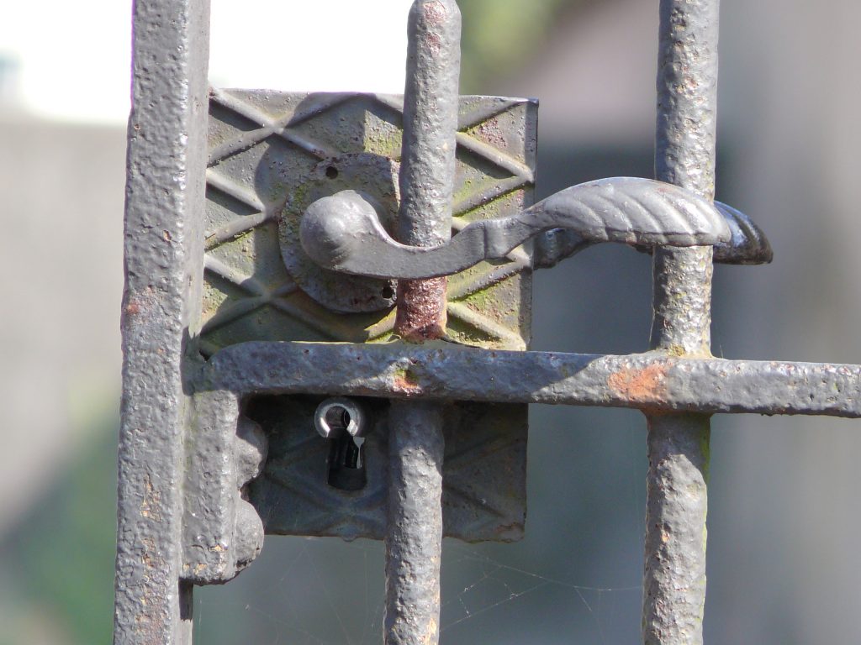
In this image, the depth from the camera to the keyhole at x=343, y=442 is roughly 42 centimeters.
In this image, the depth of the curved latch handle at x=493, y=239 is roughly 37 centimeters.
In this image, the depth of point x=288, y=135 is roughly 42 centimeters.
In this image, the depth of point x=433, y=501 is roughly 41 centimeters.
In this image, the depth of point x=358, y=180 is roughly 42 centimeters.
